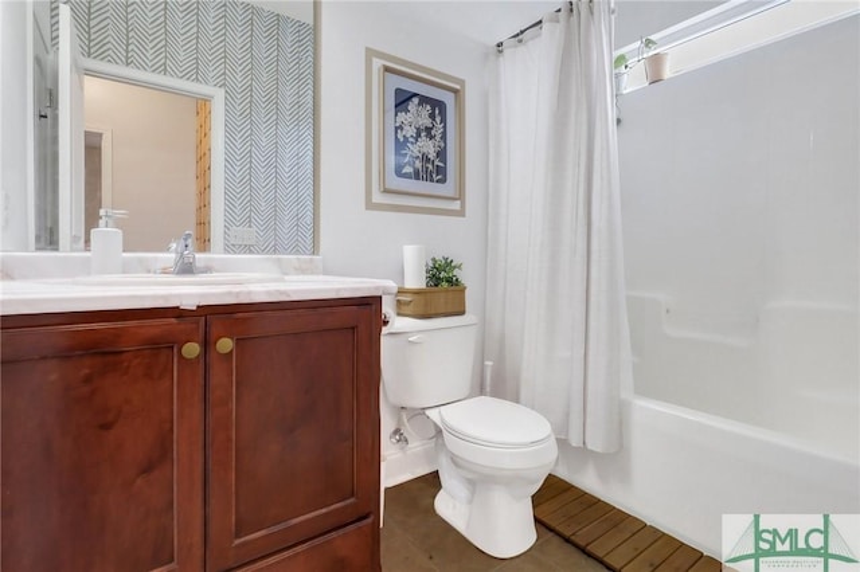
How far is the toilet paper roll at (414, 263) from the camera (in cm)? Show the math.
Opposite edges: (414, 244), (415, 288)
Actual size ≈ 18.7 cm
Size in pixels = √((415 − 414)² + (288 − 244)²) = 44 px
Focal length ≈ 420 px
Distance from the camera = focal length × actual size ÷ size in pixels = 420 × 18.7 ÷ 44 = 178.5 cm
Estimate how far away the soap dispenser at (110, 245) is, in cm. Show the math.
Opposite edges: (109, 208), (103, 274)
Actual size ≈ 18.5 cm
Size in pixels = √((109 − 103)² + (274 − 208)²) = 66 px
Distance from the camera = focal length × actual size ÷ size in pixels = 420 × 18.5 ÷ 66 = 117.7 cm
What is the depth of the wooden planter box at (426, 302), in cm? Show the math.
Opposite edges: (395, 303), (466, 302)
Actual size ≈ 29.1 cm
Size in pixels = √((466 − 395)² + (303 − 302)²) = 71 px
Distance from the camera = focal length × actual size ÷ size in pixels = 420 × 29.1 ÷ 71 = 172.1 cm
